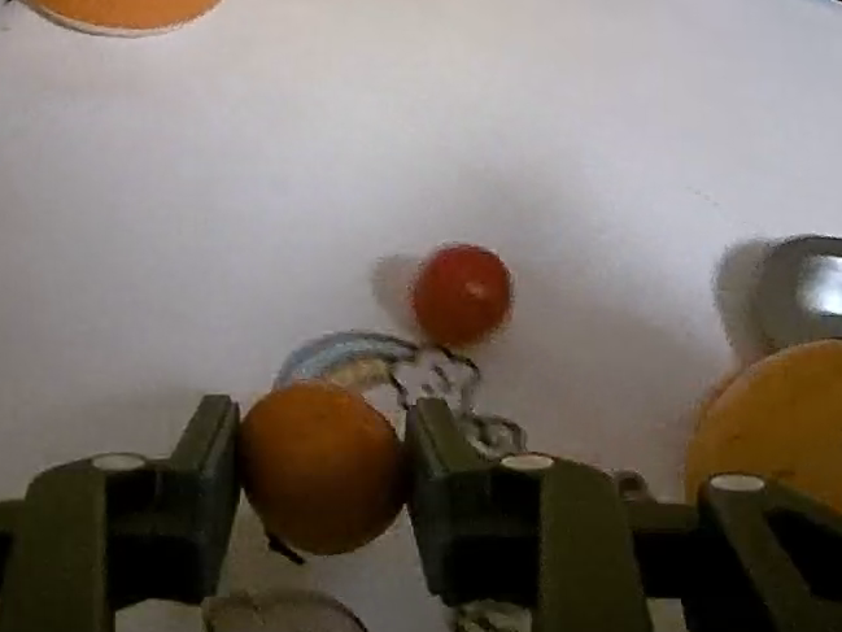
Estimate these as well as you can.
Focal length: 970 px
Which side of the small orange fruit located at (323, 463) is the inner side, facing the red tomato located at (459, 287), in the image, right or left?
right
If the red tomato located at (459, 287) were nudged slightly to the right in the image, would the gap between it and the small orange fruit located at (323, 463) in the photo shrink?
no
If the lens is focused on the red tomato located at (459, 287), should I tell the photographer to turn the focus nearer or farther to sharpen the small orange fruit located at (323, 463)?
nearer
